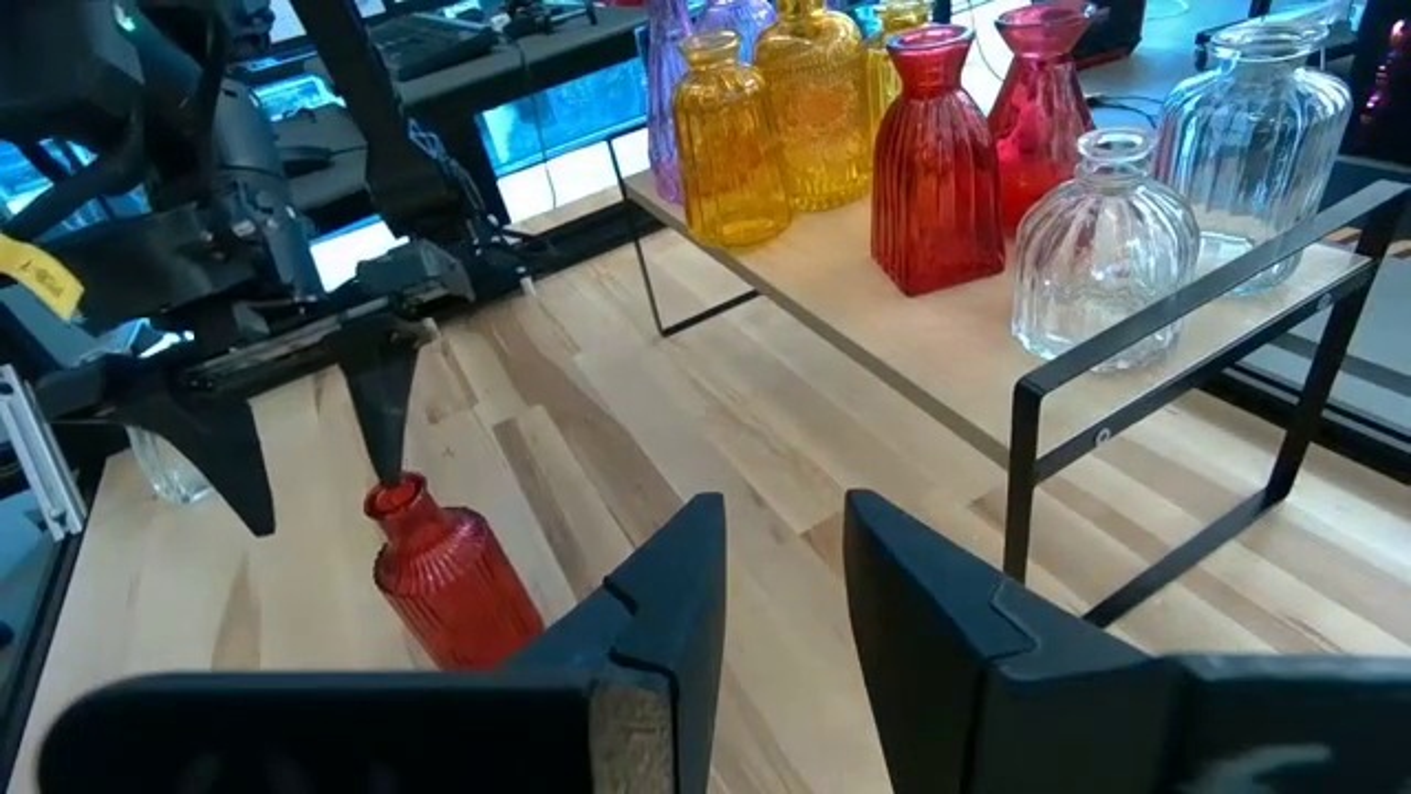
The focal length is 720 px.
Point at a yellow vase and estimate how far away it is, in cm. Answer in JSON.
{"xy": [728, 142], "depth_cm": 39.0}
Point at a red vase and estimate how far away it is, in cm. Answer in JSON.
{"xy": [938, 239], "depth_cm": 33.7}
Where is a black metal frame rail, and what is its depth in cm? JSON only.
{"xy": [1026, 464], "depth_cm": 25.1}
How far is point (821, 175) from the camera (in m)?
0.432
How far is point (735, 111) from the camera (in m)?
0.381
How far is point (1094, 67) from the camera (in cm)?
322.8
